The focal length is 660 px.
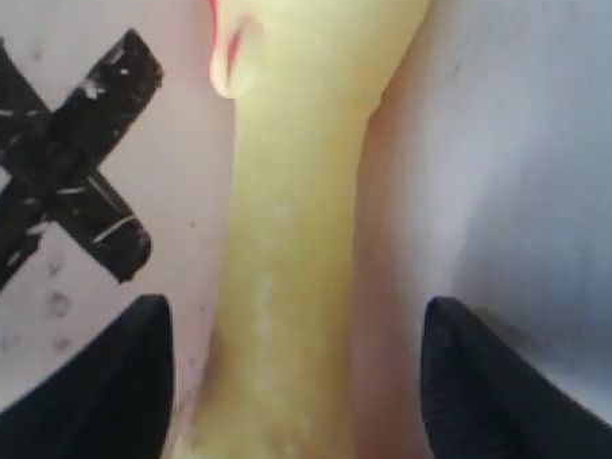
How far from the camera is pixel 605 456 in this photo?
0.244ft

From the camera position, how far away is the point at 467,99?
130 mm

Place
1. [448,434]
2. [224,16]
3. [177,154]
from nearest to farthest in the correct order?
[448,434] < [224,16] < [177,154]

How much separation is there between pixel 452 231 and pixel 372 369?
3.6 cm

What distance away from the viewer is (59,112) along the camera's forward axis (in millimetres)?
127

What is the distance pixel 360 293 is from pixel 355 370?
0.056ft

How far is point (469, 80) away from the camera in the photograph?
0.129 metres

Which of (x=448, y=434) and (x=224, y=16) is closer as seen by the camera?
(x=448, y=434)

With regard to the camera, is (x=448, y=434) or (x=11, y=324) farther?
(x=11, y=324)

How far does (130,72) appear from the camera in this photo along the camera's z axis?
0.452 feet

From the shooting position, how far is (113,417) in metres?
0.088

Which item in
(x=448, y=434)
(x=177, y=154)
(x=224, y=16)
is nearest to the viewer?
(x=448, y=434)

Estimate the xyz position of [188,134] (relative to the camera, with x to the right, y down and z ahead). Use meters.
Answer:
(-0.028, -0.022, 0.153)

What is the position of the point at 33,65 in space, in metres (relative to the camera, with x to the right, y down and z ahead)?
(-0.051, -0.030, 0.121)

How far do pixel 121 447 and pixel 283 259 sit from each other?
0.037 metres

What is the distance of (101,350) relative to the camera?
9.5cm

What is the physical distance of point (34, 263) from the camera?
0.129m

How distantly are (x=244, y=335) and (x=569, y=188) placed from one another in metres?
0.062

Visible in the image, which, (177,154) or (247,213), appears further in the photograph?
(177,154)

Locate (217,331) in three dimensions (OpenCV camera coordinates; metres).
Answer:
(-0.015, 0.018, 0.117)

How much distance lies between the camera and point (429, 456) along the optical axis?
13.9 centimetres

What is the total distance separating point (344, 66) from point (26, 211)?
66mm
